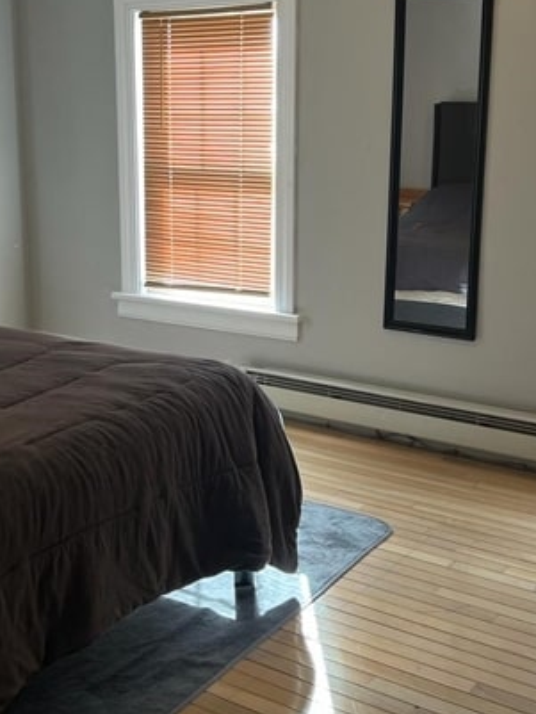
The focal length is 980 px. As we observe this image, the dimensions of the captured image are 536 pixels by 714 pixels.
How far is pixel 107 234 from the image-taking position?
5.20 metres

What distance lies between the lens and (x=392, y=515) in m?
3.78

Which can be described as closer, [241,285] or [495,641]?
[495,641]

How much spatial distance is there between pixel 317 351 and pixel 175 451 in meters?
2.06

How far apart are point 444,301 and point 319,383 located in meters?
0.70

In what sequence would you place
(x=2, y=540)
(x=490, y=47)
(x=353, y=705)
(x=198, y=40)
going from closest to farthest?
(x=2, y=540), (x=353, y=705), (x=490, y=47), (x=198, y=40)

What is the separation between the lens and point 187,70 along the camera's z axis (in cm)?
474

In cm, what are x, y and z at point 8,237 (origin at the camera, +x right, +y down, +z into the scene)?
(-145, -66, 533)

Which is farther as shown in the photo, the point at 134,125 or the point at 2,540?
the point at 134,125

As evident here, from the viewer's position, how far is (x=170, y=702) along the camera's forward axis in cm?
259

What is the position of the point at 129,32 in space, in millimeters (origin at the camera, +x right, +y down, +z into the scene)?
(-705, -1650, 4845)

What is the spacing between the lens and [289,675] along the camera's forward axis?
274 cm

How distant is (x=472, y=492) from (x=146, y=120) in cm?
245

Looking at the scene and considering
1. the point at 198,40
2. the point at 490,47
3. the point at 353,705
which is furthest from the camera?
the point at 198,40

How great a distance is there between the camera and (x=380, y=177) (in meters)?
4.33

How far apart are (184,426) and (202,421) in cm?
8

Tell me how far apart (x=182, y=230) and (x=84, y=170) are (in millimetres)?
675

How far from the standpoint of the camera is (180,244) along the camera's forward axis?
16.5 feet

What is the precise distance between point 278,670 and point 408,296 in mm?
2057

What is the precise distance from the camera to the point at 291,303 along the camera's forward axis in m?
4.69

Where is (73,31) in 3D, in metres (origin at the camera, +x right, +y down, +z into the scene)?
(-1.02, -1.72, 5.01)

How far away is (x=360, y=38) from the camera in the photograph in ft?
13.9

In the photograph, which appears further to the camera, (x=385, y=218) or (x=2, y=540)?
(x=385, y=218)
